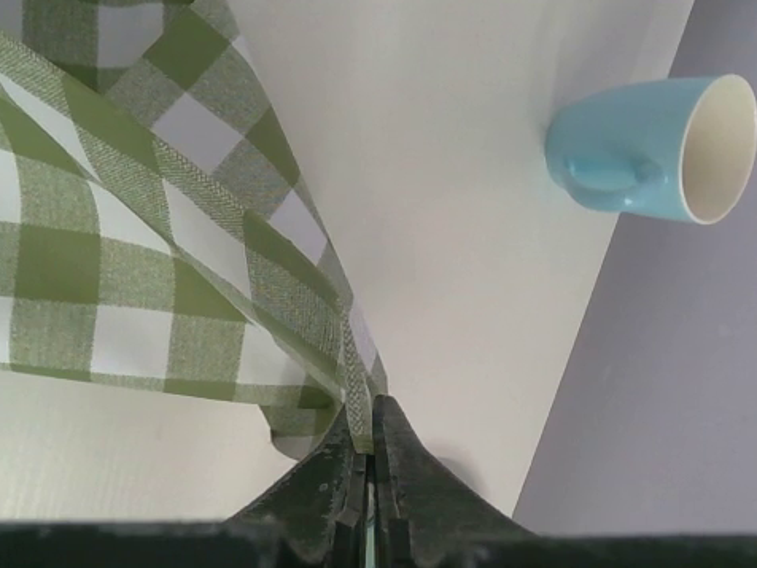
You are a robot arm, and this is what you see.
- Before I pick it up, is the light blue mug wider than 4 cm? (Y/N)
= Y.
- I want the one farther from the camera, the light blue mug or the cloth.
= light blue mug
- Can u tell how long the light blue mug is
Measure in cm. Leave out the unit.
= 12.2
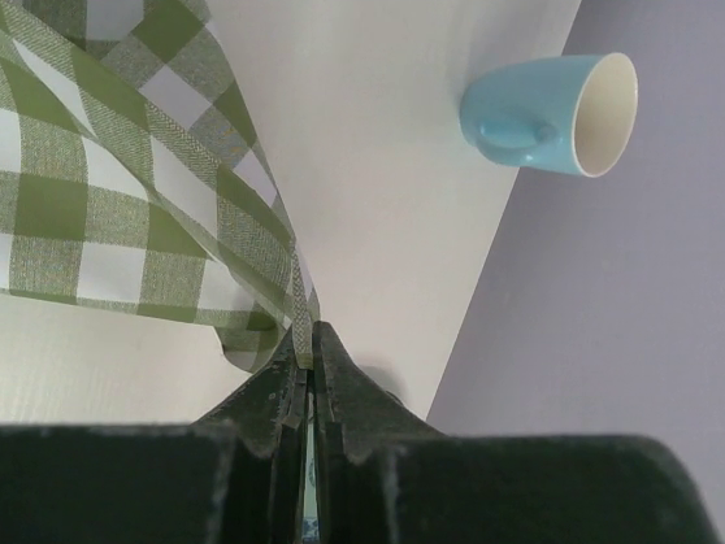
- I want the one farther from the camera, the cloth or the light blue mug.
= light blue mug
